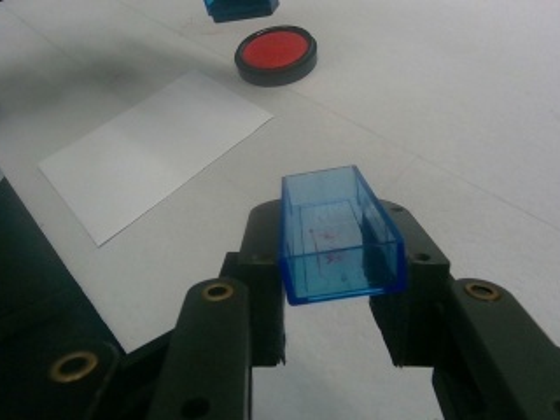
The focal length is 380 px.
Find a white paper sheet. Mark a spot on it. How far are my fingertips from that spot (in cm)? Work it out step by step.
Where the fingertips would meet: at (321, 231), depth ≈ 11.2 cm
White paper sheet: at (118, 170), depth ≈ 27.1 cm
Ahead = object depth - fingertip depth = 27.1 - 11.2 = 15.9 cm
Right of the fingertips ≈ -13.3 cm
Down from the fingertips ≈ -3.4 cm
Distance = √(ahead² + right² + down²) = √(15.9² + (-13.3)² + (-3.4)²) = 21.0 cm
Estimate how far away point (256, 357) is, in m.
0.079
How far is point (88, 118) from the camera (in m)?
0.311
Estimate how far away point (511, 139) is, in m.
0.241
